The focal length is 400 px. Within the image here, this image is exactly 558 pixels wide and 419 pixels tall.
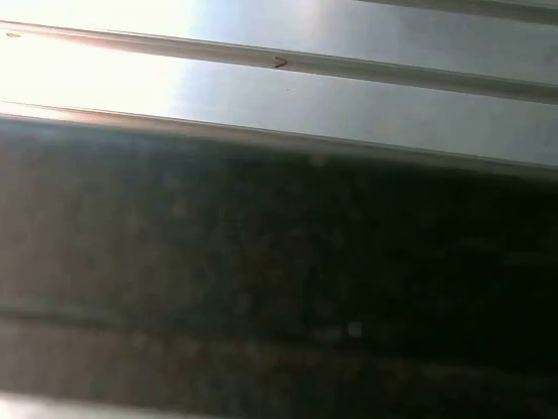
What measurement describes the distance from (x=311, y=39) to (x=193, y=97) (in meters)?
0.064

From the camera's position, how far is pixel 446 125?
0.626 ft

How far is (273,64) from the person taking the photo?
0.196 m

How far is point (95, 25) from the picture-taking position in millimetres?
196

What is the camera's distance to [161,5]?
0.196m

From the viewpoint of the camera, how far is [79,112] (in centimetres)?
19.3

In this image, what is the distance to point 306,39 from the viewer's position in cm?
19.5

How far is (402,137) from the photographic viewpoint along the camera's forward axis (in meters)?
0.190

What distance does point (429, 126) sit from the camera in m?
0.191

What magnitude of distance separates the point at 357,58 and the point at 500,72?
0.070m

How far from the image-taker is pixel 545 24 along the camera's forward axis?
0.193m

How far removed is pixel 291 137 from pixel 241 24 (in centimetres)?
6.2

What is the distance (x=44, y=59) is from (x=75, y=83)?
2.0 cm

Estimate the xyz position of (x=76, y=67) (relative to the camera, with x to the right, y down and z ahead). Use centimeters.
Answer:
(-10.0, -7.0, 19.6)

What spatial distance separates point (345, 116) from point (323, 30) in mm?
44

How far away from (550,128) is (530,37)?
0.046 m

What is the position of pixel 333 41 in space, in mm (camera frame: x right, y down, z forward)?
(27, -82, 194)

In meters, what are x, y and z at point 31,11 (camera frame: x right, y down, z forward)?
(-0.123, -0.098, 0.196)
